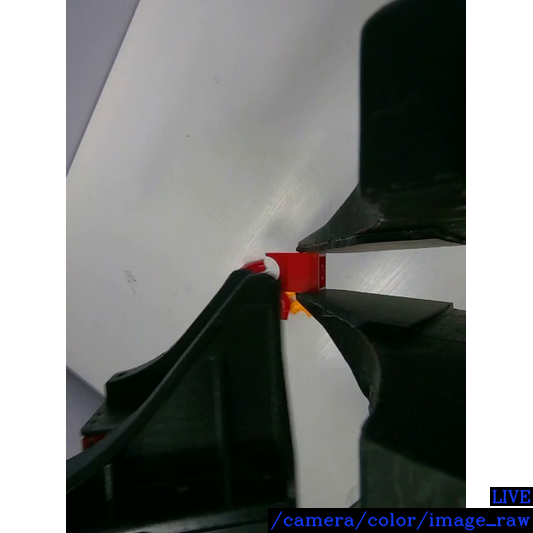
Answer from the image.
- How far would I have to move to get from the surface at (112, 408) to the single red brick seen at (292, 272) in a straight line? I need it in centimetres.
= 14.1
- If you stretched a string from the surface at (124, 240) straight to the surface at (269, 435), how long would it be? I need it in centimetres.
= 46.8
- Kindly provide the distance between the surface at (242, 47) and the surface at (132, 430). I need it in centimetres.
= 44.4
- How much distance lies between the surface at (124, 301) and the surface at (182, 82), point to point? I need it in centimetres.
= 35.4
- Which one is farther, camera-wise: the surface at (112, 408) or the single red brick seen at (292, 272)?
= surface at (112, 408)
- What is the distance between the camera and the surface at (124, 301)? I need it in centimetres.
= 55.1
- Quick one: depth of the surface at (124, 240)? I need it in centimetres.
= 52.2
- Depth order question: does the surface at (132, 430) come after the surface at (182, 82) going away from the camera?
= Nope.
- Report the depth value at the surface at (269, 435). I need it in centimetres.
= 12.3
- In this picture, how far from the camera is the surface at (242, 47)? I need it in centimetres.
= 41.1
